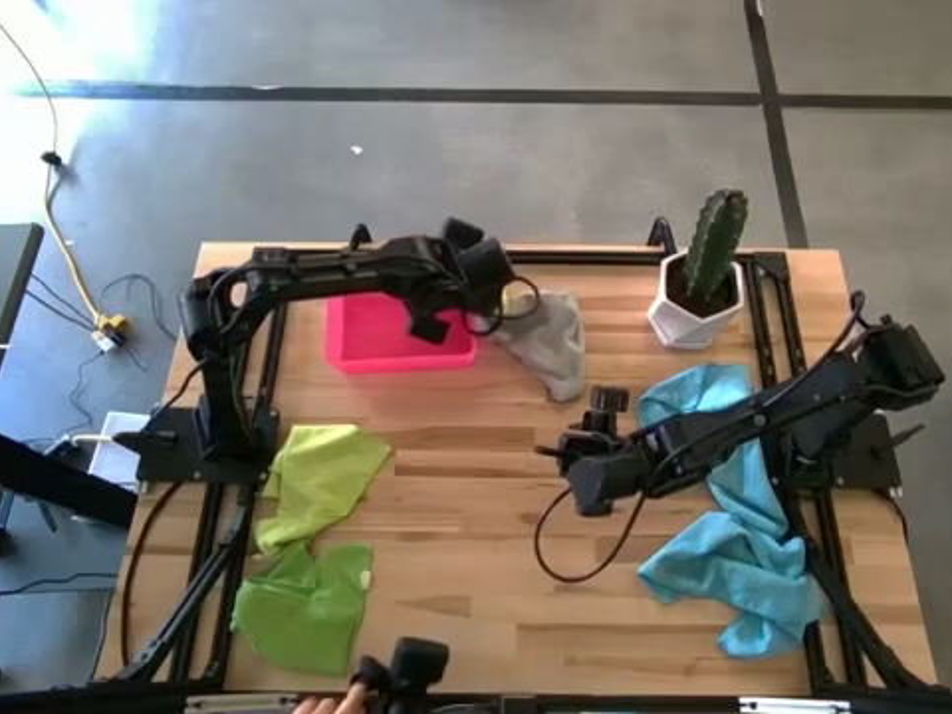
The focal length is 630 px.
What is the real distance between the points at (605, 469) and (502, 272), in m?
0.290
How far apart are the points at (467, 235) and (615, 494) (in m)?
0.433
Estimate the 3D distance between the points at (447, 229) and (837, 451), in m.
0.650
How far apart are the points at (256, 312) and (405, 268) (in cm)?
17.7
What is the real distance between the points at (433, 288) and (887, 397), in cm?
51.7
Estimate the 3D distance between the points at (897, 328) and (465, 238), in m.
0.564
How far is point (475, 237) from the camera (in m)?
0.932
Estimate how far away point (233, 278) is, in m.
0.727
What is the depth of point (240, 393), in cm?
92.5
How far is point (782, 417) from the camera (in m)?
0.676
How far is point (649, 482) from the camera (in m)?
0.736
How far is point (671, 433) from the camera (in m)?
0.728
